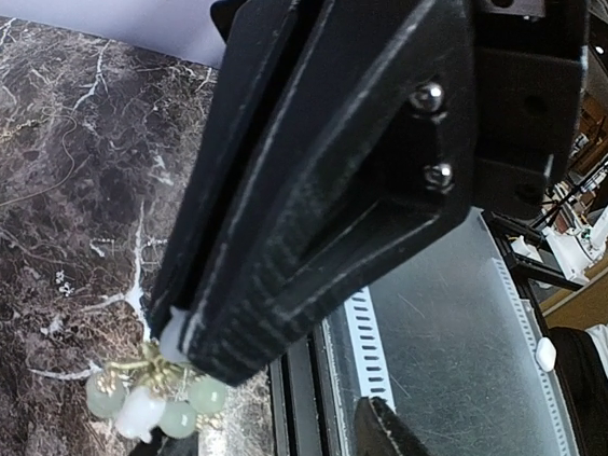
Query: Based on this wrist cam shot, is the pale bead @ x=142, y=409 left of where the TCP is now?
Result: Yes
